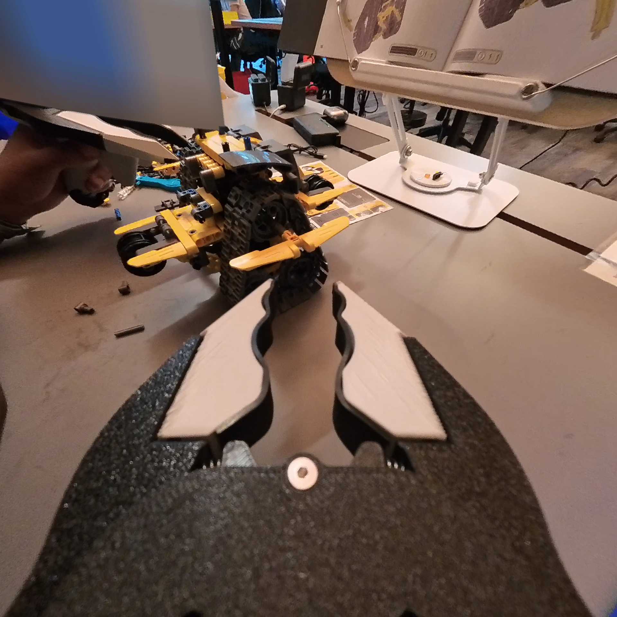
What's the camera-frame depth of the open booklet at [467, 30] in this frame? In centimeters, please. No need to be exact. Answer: 24
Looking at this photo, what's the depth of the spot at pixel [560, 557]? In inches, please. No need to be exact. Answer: 5
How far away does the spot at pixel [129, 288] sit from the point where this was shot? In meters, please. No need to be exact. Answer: 0.27
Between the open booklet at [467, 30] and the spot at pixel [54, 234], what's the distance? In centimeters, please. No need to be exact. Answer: 51
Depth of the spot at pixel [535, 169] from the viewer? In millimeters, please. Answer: 2123
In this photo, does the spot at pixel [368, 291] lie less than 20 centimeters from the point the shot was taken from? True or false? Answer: False
